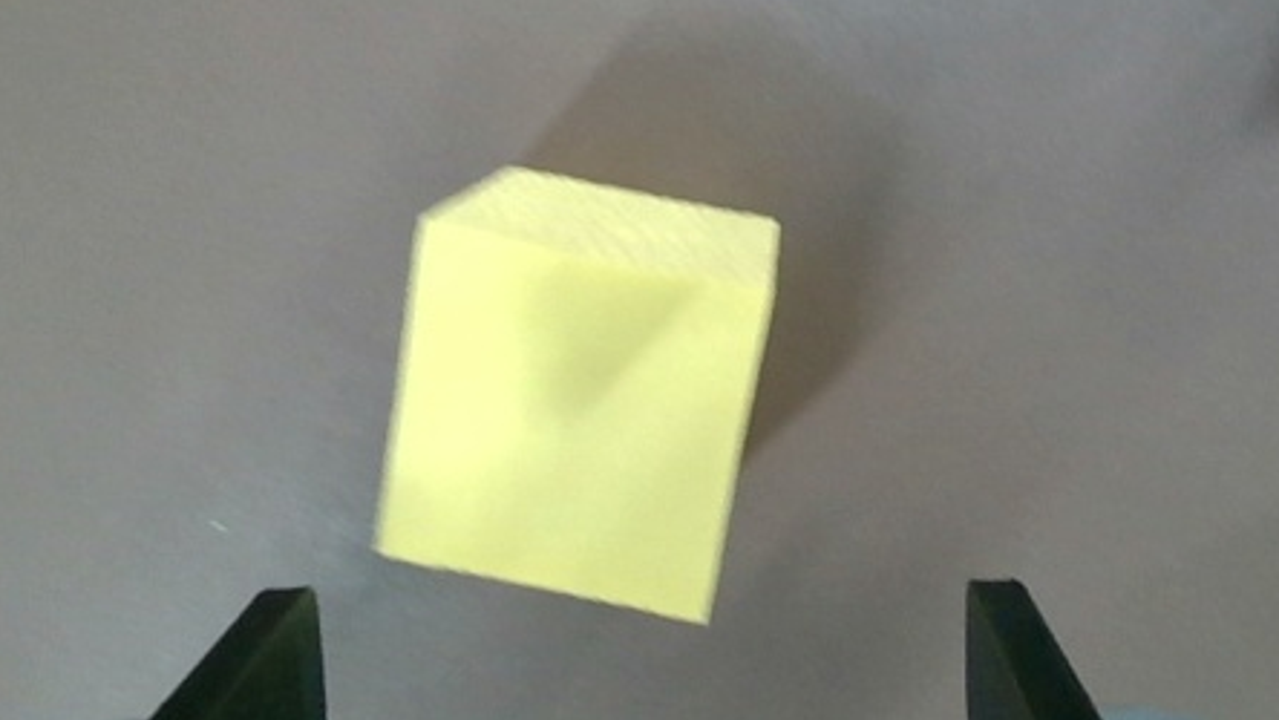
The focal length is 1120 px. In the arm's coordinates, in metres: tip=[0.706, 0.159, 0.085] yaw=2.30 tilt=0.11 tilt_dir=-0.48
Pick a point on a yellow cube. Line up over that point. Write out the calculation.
Yellow cube: pixel (574, 393)
Where the gripper would land: (673, 516)
Gap right in the image ≈ -0.017 m
Gap up in the image ≈ 0.022 m
Image right, in the arm's axes = (cos(yaw), sin(yaw)) = (cos(2.30), sin(2.30)) = (-0.666, 0.746)
Image up, in the arm's axes = (-sin(yaw), cos(yaw)) = (-0.746, -0.666)
Move = gap right × image right + gap up × image up = -0.017 × (-0.666, 0.746) + 0.022 × (-0.746, -0.666) = (-0.005, -0.027) m
Goal = tip + move = (0.706, 0.159) + (-0.005, -0.027) = (0.701, 0.132) m
Length of the move = √((-0.005)² + (-0.027)²) = 0.027 m
Lined up before the move (within 0.02 m)? 0.027 ≥ 0.02, so no
